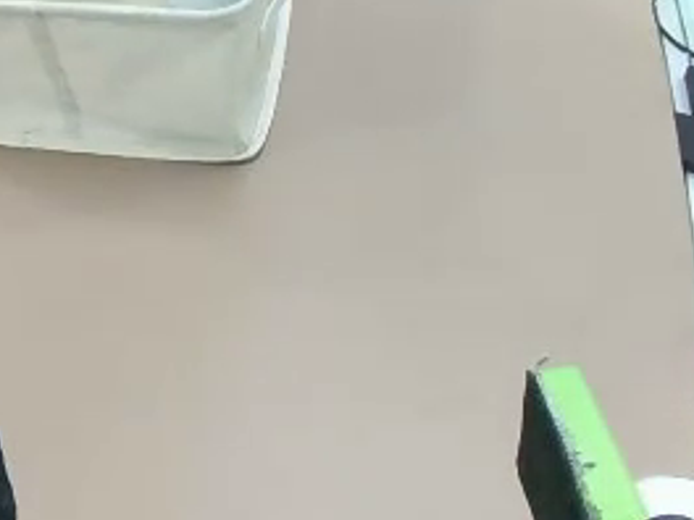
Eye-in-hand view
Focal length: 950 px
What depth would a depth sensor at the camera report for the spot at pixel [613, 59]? 75.0 centimetres
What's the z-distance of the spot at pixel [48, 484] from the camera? 53.2 centimetres
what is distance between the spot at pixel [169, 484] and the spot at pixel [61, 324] 13.2 centimetres
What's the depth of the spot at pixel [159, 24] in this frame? 56.2 centimetres
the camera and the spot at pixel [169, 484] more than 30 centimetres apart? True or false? true
